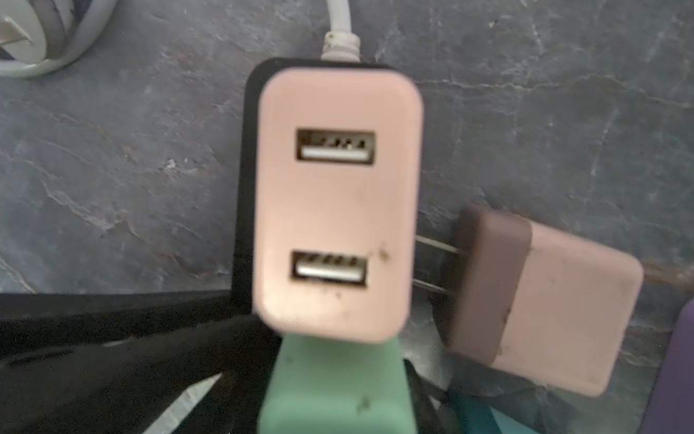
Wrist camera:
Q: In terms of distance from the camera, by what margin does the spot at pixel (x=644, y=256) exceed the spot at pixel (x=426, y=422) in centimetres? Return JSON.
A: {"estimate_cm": 4.6}
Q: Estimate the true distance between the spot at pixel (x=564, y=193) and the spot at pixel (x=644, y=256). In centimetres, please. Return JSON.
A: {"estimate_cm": 3.2}
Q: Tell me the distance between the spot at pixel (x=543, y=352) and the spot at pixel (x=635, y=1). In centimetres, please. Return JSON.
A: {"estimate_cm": 10.9}
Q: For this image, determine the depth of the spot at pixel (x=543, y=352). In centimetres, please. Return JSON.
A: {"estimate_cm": 10.5}
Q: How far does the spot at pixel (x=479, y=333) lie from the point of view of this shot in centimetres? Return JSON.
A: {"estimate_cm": 10.6}
